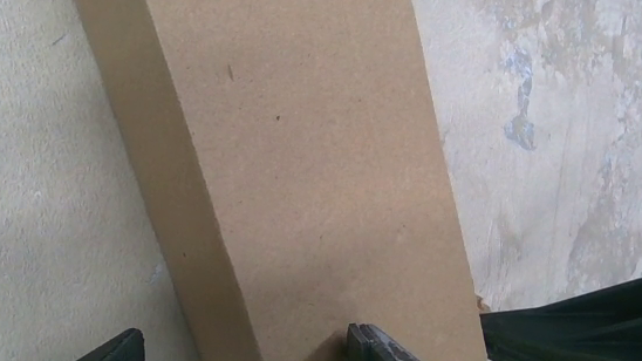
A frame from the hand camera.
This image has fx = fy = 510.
- how far is the box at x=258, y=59 away from the gripper tips
[cm] Just the number.
= 7.5
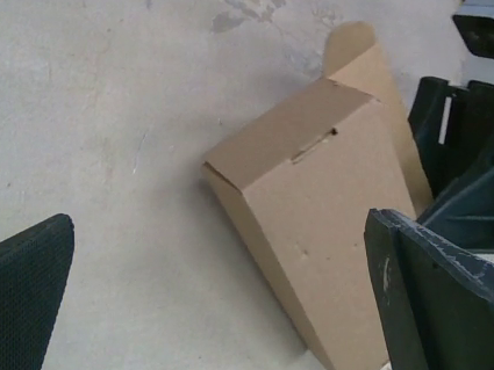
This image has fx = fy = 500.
- how far is the box at x=305, y=169 away from the gripper tips
[cm] Just the number.
= 12.0
